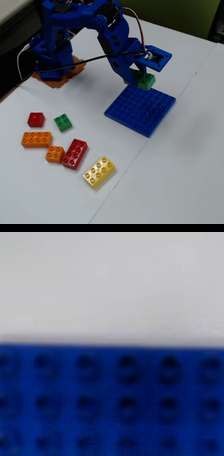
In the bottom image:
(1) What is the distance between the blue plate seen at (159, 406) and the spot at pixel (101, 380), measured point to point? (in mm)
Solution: 22 mm
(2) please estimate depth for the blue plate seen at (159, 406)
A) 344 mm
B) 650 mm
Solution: A)
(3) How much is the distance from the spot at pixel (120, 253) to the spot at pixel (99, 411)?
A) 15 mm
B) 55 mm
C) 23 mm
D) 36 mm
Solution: B)
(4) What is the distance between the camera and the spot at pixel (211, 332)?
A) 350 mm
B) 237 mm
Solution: A)
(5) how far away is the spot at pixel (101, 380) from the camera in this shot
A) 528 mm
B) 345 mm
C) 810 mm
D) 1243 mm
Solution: B)
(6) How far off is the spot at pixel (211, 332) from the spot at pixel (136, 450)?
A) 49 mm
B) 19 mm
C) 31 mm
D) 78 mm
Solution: A)
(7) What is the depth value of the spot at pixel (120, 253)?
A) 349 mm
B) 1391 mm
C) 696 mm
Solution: A)
